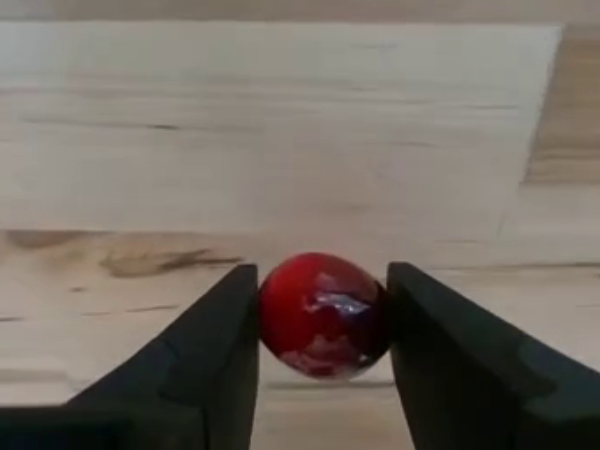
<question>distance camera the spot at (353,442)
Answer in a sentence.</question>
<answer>The camera depth at the spot at (353,442) is 0.164 m.</answer>
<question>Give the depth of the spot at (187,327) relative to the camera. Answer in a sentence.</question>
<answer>The camera is separated from the spot at (187,327) by 0.078 m.</answer>
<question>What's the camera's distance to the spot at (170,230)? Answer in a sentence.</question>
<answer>The camera is separated from the spot at (170,230) by 0.121 m.</answer>
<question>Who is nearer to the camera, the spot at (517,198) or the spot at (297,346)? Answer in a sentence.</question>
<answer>The spot at (517,198) and the spot at (297,346) differ in depth, and the closer of them is the spot at (297,346).</answer>
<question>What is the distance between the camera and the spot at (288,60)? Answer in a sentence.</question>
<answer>Seen from the camera, the spot at (288,60) lies at a depth of 0.100 m.</answer>
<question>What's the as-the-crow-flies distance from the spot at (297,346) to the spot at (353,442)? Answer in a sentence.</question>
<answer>In the real scene, the spot at (297,346) and the spot at (353,442) are separated by 0.084 m, point to point.</answer>
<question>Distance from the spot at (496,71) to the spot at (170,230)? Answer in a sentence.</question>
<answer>The spot at (170,230) and the spot at (496,71) are 0.071 m apart.</answer>
